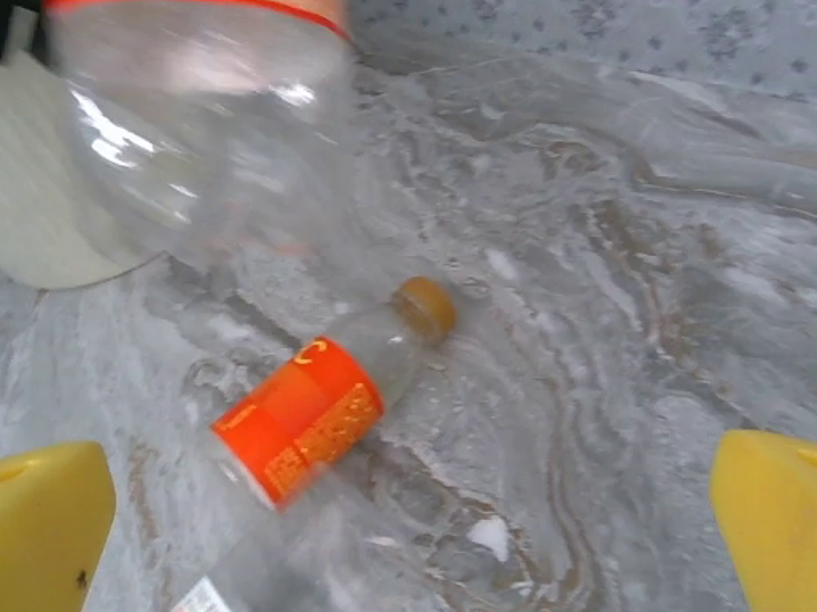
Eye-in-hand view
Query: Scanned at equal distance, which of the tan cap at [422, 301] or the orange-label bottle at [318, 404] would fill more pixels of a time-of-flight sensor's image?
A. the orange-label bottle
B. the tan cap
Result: A
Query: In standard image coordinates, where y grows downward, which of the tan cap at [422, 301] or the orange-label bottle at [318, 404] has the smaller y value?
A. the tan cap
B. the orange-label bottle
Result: A
